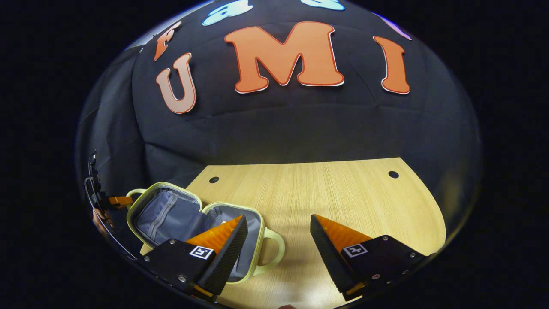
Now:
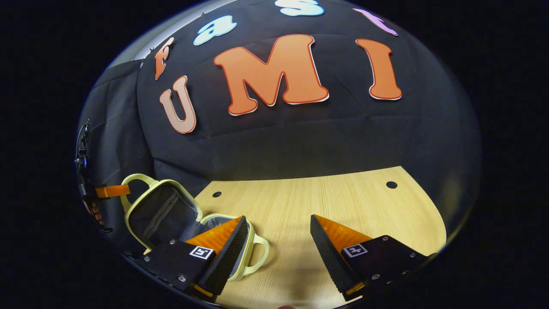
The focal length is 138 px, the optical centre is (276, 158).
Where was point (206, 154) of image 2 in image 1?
[204, 136]
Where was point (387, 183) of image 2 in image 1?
[390, 173]
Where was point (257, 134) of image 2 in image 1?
[264, 114]
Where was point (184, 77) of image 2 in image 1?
[188, 54]
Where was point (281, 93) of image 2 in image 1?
[295, 73]
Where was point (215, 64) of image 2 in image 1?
[225, 41]
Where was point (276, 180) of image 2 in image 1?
[277, 164]
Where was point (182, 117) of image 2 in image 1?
[180, 96]
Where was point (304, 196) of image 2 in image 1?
[309, 182]
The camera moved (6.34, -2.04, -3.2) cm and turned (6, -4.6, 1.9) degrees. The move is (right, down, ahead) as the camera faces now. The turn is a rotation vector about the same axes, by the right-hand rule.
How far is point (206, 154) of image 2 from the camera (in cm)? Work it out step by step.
Same point in image 1: (204, 136)
Lens distortion: too large to triangulate
Depth by eye ≈ 62.7 cm
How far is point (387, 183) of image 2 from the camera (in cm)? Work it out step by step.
Same point in image 1: (390, 173)
Lens distortion: too large to triangulate
Depth by eye ≈ 44.1 cm
